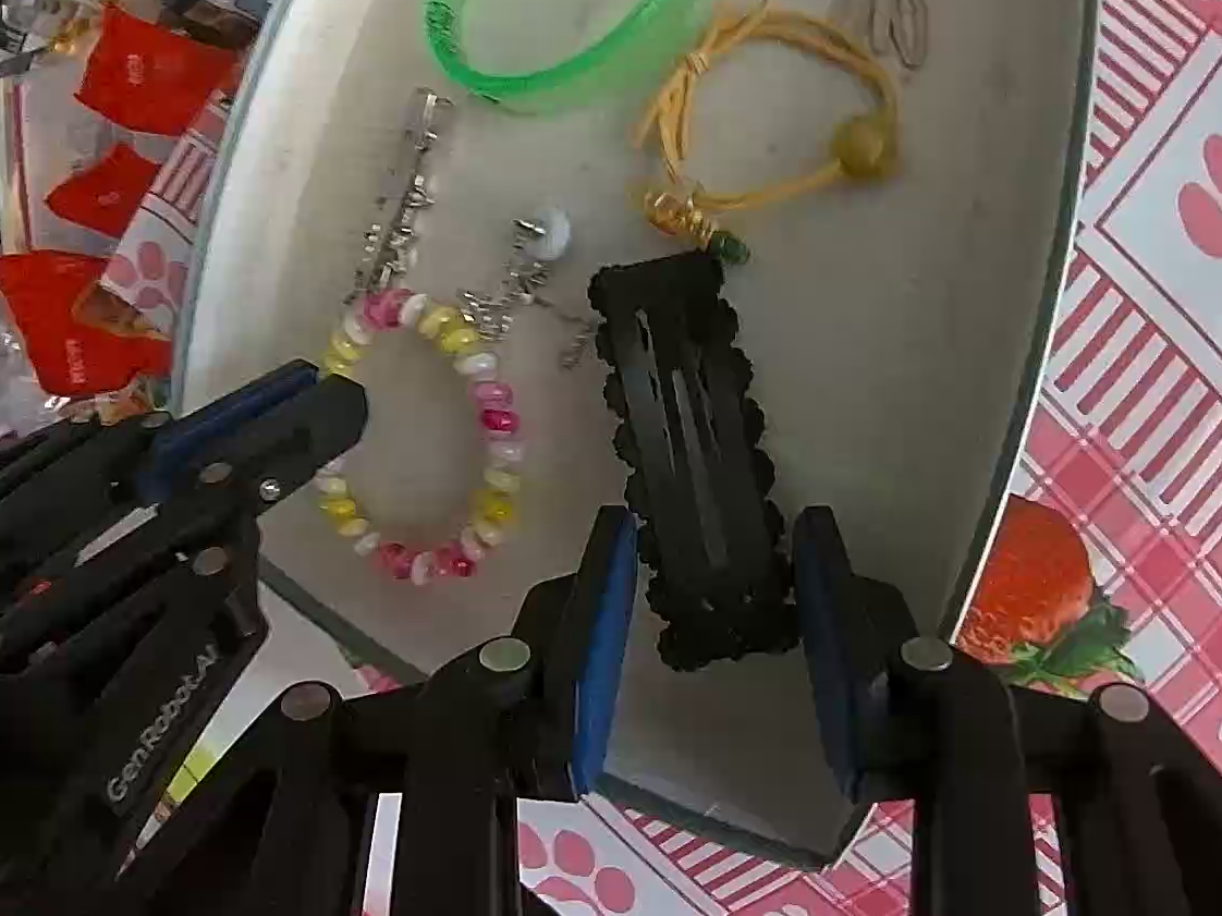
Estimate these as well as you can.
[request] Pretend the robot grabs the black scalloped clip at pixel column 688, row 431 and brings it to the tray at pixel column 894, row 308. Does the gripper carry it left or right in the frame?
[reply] Right.
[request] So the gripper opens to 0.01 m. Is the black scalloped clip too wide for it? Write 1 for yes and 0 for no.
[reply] 1
